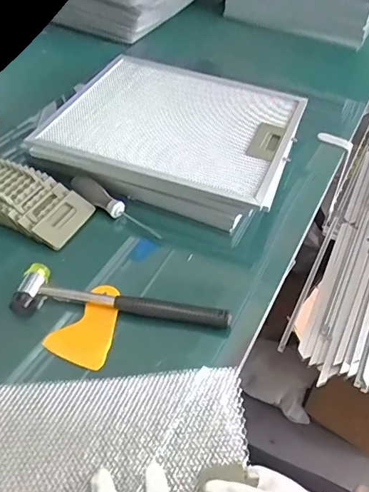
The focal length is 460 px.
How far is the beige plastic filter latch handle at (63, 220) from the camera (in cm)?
60.3
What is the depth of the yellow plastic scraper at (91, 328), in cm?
51.6
